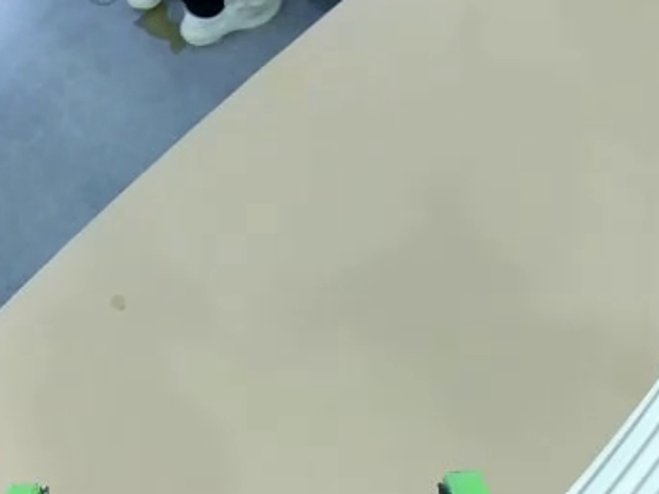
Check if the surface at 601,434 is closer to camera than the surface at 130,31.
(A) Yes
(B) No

(A) Yes

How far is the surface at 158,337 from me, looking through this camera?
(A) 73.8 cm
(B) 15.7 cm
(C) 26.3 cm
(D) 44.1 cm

(A) 73.8 cm

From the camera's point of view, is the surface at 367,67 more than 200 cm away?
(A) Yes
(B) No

(B) No

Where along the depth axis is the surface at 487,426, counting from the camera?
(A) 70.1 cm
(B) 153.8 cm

(A) 70.1 cm

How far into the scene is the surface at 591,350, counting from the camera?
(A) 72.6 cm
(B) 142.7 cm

(A) 72.6 cm

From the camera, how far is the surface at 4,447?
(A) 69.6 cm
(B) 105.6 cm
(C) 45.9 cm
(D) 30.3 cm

(A) 69.6 cm

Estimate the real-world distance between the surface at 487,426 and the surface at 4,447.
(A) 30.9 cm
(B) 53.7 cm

(B) 53.7 cm

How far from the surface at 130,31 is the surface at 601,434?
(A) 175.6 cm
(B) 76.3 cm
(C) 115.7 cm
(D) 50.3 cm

(A) 175.6 cm

